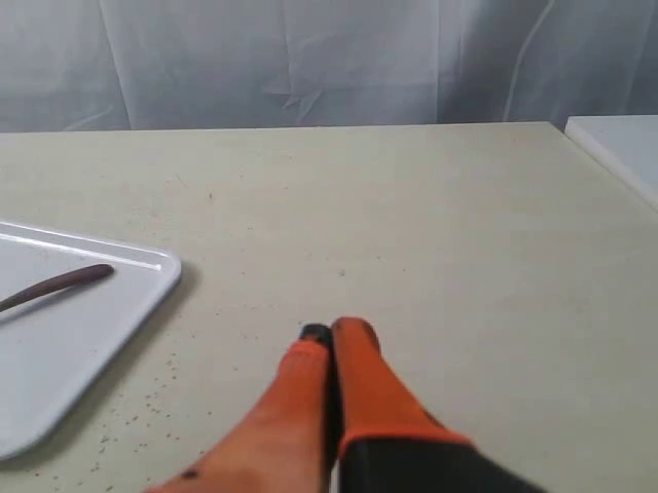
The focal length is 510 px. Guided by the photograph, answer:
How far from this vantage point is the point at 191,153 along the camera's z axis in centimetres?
60.9

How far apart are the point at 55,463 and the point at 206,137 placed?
44.4cm

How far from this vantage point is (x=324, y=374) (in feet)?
0.304

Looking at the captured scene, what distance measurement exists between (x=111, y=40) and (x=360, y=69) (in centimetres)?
35.4

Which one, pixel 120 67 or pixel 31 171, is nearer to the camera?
pixel 31 171

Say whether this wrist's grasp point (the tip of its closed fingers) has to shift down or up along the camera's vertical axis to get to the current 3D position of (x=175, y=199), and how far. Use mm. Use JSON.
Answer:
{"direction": "up", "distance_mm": 60}

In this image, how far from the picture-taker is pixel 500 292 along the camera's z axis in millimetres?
399

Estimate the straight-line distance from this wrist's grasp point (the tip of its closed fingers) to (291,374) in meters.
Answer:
0.030

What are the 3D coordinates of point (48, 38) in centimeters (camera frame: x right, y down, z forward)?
(-38.8, -26.1, 71.2)

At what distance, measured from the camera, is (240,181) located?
55.0 centimetres

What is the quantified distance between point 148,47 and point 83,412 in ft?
1.847

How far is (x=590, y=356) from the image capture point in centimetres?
34.5

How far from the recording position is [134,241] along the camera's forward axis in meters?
0.454

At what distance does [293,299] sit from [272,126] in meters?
0.469

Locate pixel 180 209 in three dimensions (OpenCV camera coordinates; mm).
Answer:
(-145, -17, 501)

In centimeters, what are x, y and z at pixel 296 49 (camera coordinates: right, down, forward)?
(-4.5, -25.5, 73.6)

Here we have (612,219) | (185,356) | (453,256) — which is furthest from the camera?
(612,219)

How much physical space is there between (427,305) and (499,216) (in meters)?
0.156

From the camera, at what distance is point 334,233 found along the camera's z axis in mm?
466

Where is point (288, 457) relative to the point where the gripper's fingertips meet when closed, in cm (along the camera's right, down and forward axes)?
(-0.7, -0.3, -5.4)

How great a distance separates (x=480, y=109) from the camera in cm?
80.2

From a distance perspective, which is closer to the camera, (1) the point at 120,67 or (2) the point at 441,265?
(2) the point at 441,265

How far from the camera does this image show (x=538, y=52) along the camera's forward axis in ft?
2.474

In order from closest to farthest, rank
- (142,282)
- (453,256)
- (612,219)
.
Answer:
(142,282) → (453,256) → (612,219)

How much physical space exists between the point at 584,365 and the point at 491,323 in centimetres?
6.4

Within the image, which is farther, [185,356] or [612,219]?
[612,219]

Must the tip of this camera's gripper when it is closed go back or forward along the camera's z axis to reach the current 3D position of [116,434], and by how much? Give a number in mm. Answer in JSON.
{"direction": "forward", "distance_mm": 174}
